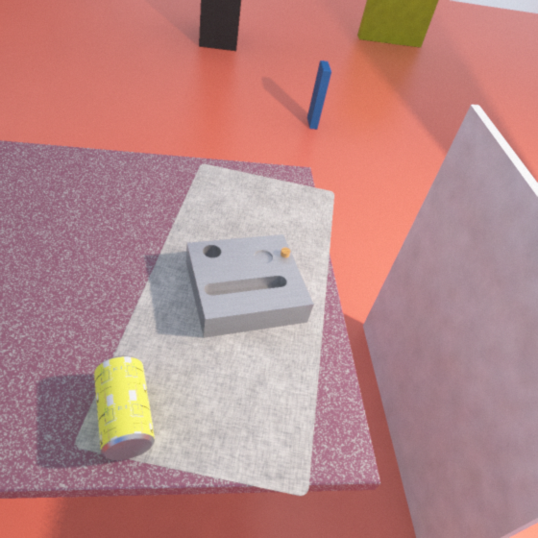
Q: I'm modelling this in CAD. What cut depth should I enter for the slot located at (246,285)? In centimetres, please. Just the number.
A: 2.3
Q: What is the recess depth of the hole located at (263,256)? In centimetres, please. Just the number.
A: 0.5
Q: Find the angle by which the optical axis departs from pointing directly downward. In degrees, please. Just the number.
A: 44
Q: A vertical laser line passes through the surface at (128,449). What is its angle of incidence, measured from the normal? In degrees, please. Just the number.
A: 90
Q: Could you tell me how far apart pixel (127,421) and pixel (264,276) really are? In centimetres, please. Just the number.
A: 33.2
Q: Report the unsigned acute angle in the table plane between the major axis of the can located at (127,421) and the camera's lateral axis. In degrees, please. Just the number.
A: 72
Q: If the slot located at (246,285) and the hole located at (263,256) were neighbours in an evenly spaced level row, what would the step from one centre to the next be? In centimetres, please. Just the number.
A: 7.7
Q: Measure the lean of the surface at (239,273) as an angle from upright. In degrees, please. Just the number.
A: 90
